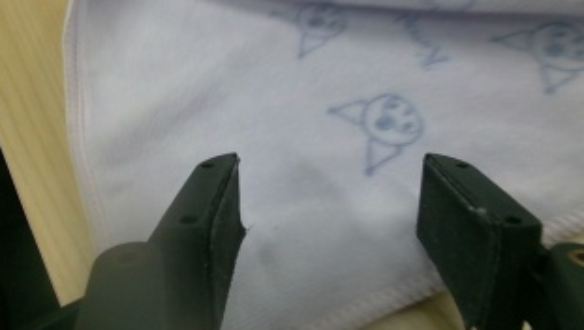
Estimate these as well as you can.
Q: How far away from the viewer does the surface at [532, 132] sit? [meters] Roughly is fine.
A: 0.11 meters
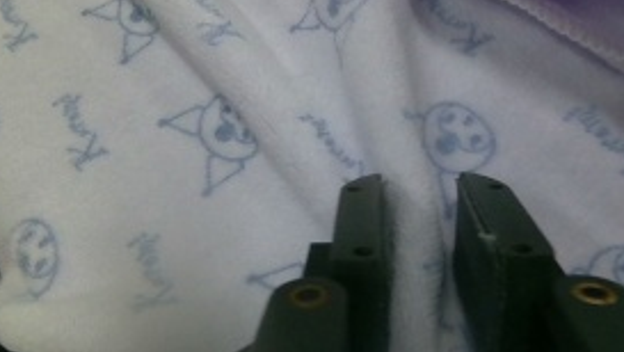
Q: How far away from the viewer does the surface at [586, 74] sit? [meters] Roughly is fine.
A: 0.12 meters
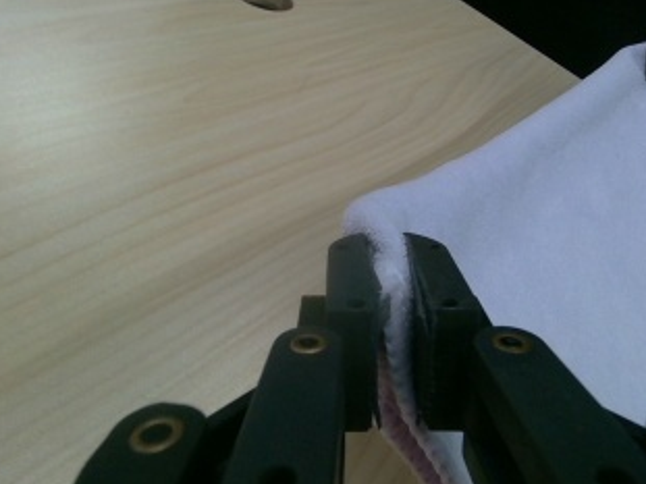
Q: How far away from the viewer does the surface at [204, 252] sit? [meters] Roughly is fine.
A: 0.19 meters
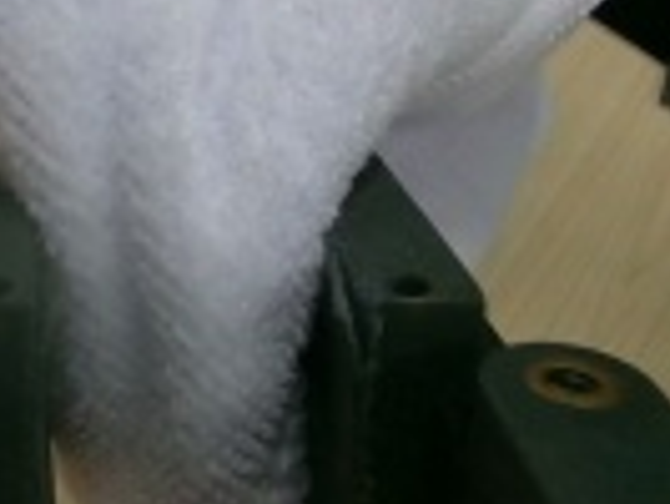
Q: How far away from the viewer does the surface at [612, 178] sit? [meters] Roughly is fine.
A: 0.50 meters
